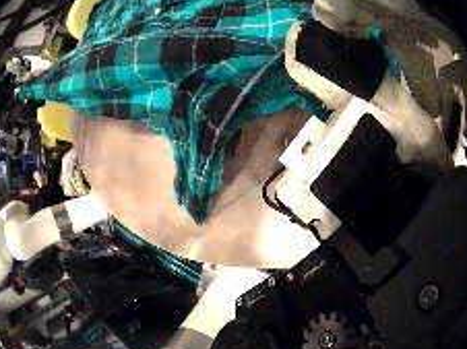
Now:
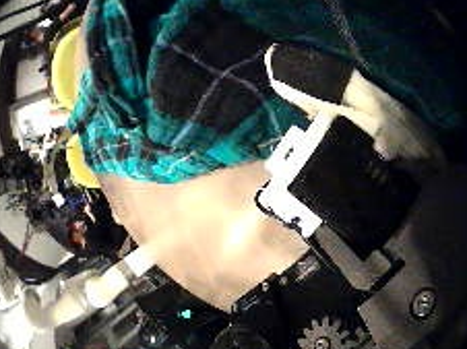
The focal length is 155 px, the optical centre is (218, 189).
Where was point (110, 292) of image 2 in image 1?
[37, 243]
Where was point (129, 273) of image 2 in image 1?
[64, 223]
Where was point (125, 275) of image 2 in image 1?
[58, 224]
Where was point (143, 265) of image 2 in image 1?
[90, 217]
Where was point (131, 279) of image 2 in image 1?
[64, 231]
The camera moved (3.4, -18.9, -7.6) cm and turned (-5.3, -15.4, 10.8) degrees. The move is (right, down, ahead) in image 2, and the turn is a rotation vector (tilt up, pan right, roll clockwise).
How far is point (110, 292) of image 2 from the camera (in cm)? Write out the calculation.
Match in image 1: (37, 243)
Lens distortion: too large to triangulate
Depth by eye ≈ 41.8 cm
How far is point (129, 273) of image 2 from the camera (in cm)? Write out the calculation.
Match in image 1: (64, 223)
Lens distortion: too large to triangulate
Depth by eye ≈ 48.5 cm
